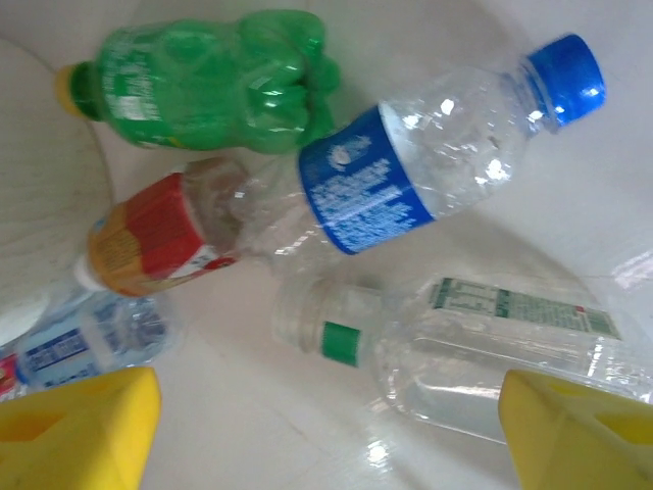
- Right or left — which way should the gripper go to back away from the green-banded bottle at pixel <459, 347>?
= left
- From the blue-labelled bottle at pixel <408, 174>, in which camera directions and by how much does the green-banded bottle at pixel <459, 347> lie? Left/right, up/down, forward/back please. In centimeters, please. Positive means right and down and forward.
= +2.2, +6.6, +1.0
